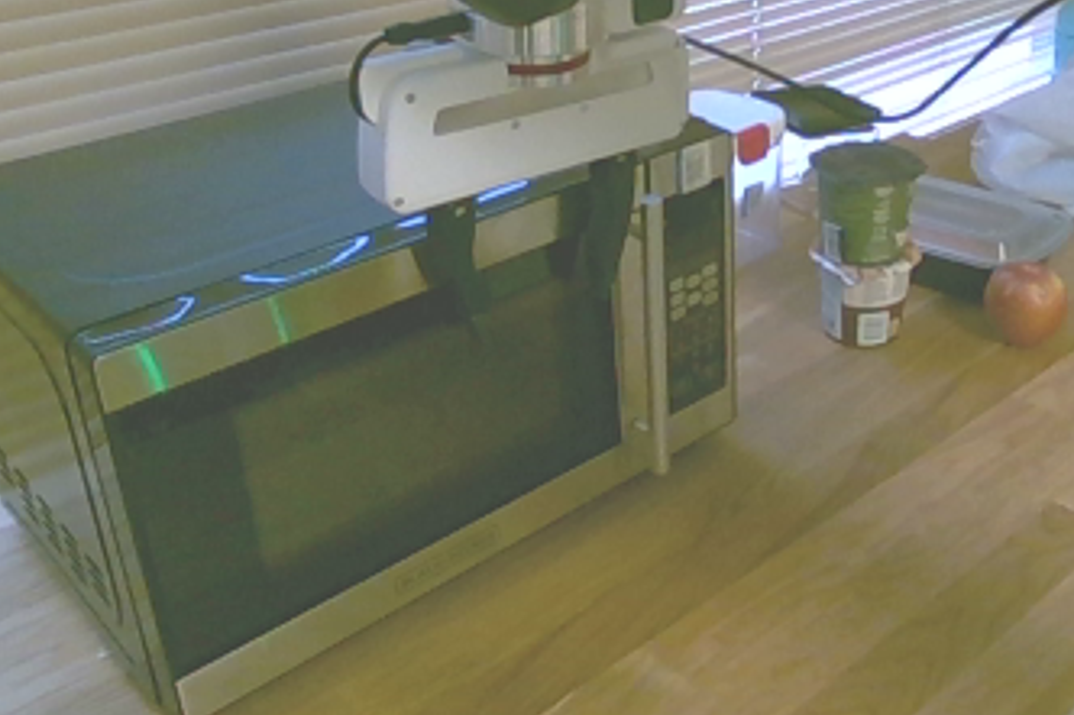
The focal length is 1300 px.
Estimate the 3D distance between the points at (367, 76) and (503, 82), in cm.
7.2
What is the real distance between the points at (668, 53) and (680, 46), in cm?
0.8
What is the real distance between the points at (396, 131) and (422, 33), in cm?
5.1
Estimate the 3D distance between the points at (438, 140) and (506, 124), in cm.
4.1
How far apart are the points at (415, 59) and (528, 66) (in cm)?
5.9
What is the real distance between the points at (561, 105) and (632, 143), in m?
0.06
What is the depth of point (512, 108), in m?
0.69
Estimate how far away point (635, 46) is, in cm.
71.7
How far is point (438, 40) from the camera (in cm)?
66.4
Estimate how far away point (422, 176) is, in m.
0.67
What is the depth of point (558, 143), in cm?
72.0
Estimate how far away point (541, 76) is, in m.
0.68
